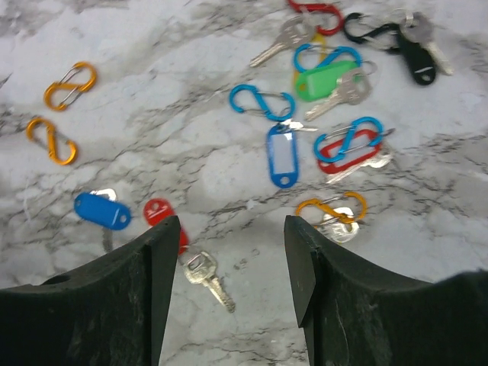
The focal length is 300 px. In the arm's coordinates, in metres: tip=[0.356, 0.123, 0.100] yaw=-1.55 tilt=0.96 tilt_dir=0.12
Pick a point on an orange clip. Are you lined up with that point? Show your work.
Orange clip: at (80, 88)
Spot straight below the gripper: (249, 215)
Gap right in the image ≈ -0.140 m
Gap up in the image ≈ 0.106 m
Image right, in the arm's axes = (cos(yaw), sin(yaw)) = (cos(-1.55), sin(-1.55)) = (0.021, -1.000)
Image up, in the arm's axes = (-sin(yaw), cos(yaw)) = (1.000, 0.021)
Move = gap right × image right + gap up × image up = -0.140 × (0.021, -1.000) + 0.106 × (1.000, 0.021) = (0.103, 0.142) m
New position = tip + move = (0.356, 0.123) + (0.103, 0.142) = (0.459, 0.265) m
Length of the move = √(0.103² + 0.142²) = 0.175 m
Lined up (within 0.02 m)? 0.175 ≥ 0.02, so no
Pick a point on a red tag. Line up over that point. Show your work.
Red tag: at (158, 209)
Spot straight below the gripper: (249, 215)
Gap right in the image ≈ -0.073 m
Gap up in the image ≈ 0.006 m
Image right, in the arm's axes = (cos(yaw), sin(yaw)) = (cos(-1.55), sin(-1.55)) = (0.021, -1.000)
Image up, in the arm's axes = (-sin(yaw), cos(yaw)) = (1.000, 0.021)
Move = gap right × image right + gap up × image up = -0.073 × (0.021, -1.000) + 0.006 × (1.000, 0.021) = (0.004, 0.073) m
New position = tip + move = (0.356, 0.123) + (0.004, 0.073) = (0.360, 0.196) m
Length of the move = √(0.004² + 0.073²) = 0.073 m
Already lined up (within 0.02 m)? 0.073 ≥ 0.02, so no
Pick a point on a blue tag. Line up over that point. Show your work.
Blue tag: at (95, 209)
Spot straight below the gripper: (249, 215)
Gap right in the image ≈ -0.124 m
Gap up in the image ≈ 0.006 m
Image right, in the arm's axes = (cos(yaw), sin(yaw)) = (cos(-1.55), sin(-1.55)) = (0.021, -1.000)
Image up, in the arm's axes = (-sin(yaw), cos(yaw)) = (1.000, 0.021)
Move = gap right × image right + gap up × image up = -0.124 × (0.021, -1.000) + 0.006 × (1.000, 0.021) = (0.003, 0.124) m
New position = tip + move = (0.356, 0.123) + (0.003, 0.124) = (0.359, 0.247) m
Length of the move = √(0.003² + 0.124²) = 0.124 m
Already lined up (within 0.02 m)? 0.124 ≥ 0.02, so no
